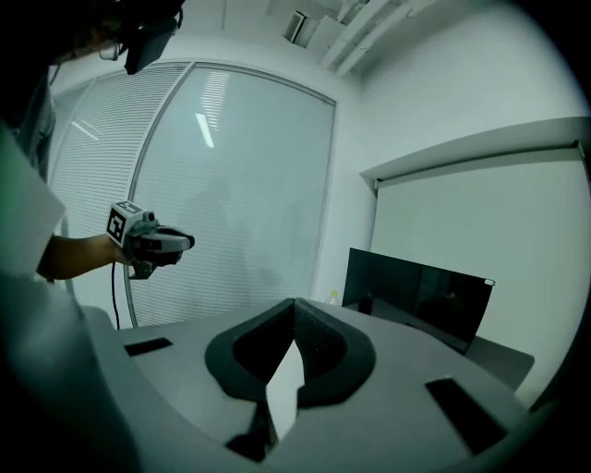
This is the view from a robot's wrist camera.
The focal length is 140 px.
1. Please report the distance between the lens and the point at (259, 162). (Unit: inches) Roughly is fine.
28
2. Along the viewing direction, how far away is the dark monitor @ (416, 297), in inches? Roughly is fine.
14
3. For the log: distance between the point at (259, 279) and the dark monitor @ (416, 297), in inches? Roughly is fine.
29
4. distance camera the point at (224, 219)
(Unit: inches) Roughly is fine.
26
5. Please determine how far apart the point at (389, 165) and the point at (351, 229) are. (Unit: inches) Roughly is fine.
20
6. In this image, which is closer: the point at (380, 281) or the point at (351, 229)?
point at (380, 281)
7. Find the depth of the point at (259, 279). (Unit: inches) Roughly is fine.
29
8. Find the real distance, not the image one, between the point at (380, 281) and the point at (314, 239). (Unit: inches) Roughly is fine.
18
